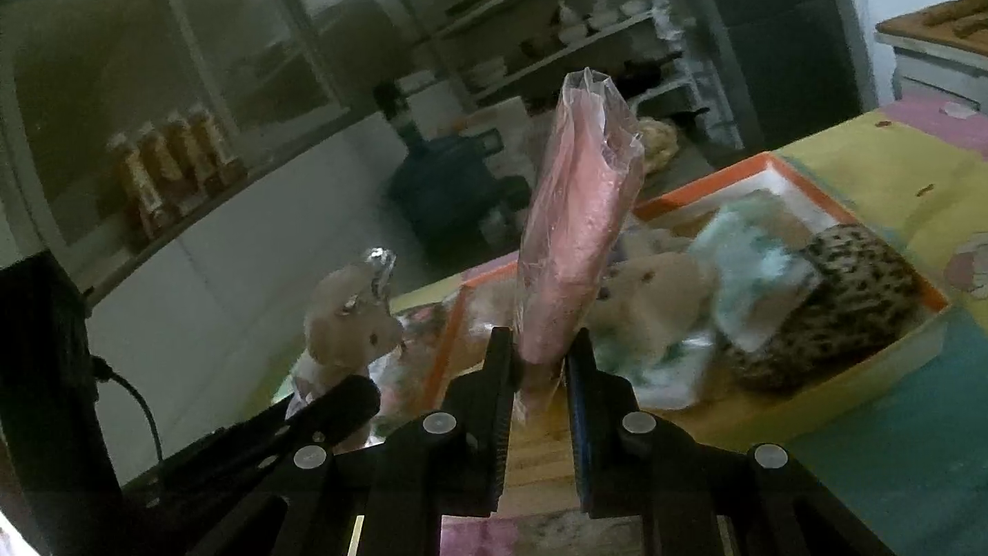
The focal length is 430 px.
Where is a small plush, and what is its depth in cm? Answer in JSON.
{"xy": [649, 300], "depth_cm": 20.1}
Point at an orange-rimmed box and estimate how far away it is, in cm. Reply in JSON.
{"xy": [733, 413], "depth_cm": 17.9}
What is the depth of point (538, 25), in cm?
195.7
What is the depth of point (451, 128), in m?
1.327
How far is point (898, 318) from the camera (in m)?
0.143
